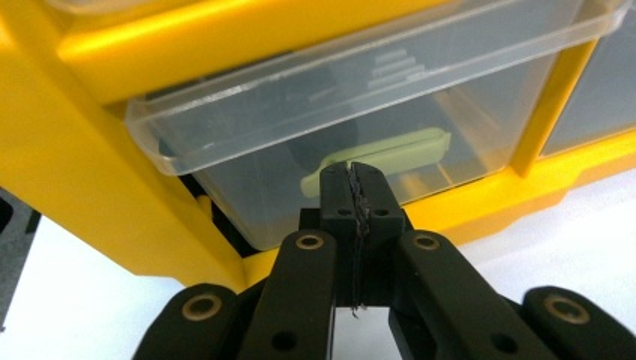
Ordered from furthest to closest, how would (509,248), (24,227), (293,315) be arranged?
(24,227), (509,248), (293,315)

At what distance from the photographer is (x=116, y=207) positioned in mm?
74

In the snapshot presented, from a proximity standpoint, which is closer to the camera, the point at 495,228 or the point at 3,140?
the point at 3,140

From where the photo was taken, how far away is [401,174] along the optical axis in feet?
0.368

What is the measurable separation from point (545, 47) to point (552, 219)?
0.325 ft

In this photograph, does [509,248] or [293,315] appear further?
[509,248]

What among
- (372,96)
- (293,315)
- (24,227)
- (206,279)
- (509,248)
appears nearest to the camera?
(293,315)

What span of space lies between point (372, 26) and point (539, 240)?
0.125 m

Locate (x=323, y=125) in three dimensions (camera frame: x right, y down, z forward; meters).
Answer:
(0.001, -0.013, 0.075)

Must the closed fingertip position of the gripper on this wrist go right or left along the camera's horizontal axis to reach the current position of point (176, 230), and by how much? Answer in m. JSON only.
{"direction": "left", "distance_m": 0.047}

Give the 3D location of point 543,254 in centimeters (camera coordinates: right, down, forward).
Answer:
(9.5, 3.1, 13.6)

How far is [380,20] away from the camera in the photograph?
0.065m

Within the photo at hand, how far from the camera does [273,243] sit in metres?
0.113

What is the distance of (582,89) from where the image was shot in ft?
0.345

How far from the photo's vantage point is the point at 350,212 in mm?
80

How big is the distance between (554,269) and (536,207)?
2.6cm

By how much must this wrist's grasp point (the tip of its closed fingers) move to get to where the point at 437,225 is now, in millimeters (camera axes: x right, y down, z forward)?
(37, 10, 13)

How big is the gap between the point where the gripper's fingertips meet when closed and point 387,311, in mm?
53

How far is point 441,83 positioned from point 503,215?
0.268 ft

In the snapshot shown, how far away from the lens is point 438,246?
2.86 inches

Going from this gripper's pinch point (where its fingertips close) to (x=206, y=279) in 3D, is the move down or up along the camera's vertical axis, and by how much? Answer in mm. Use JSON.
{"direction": "down", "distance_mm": 26}

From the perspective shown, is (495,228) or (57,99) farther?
(495,228)

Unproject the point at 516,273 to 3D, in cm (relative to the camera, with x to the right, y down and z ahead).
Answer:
(8.2, 3.8, 13.3)

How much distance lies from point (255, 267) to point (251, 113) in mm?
61

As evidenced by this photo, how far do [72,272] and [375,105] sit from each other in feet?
0.597

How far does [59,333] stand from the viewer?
0.149m

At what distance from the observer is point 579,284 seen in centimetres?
12.7
